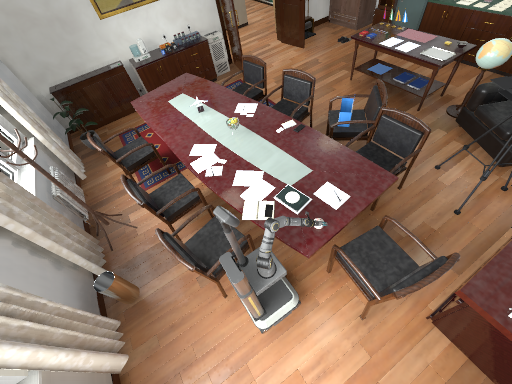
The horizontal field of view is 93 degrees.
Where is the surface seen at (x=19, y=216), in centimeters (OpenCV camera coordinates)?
(-200.2, 20.7, 204.4)

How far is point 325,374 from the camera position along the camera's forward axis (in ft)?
6.712

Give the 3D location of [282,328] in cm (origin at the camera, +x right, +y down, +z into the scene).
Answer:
(25.2, 129.9, 229.8)

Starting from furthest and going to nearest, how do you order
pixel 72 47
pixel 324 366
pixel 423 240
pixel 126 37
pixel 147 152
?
pixel 126 37 > pixel 72 47 > pixel 147 152 > pixel 423 240 > pixel 324 366

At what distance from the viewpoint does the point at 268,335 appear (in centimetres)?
227.9

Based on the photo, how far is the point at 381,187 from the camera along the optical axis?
86.78 inches

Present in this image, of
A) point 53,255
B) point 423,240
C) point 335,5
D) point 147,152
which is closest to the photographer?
point 53,255

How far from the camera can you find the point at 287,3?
539.5cm

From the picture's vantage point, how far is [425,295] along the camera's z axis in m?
2.296

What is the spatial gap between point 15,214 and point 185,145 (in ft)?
5.499

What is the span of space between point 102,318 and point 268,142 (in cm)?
242.0

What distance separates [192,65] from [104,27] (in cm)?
155.8

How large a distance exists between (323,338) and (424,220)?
174.0cm

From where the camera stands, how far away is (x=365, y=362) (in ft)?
6.747

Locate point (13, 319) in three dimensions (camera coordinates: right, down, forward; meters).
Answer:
(-1.453, 0.764, 1.447)

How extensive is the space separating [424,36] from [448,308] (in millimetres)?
3969

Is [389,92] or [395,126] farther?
[389,92]

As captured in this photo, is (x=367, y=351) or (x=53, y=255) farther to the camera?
(x=53, y=255)

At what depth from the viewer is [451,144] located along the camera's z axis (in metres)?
3.372

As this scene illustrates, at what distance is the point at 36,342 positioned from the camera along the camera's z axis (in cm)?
160.2

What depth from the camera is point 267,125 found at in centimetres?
299.4

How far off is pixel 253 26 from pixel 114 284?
7.686 meters

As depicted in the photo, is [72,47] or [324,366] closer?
[324,366]
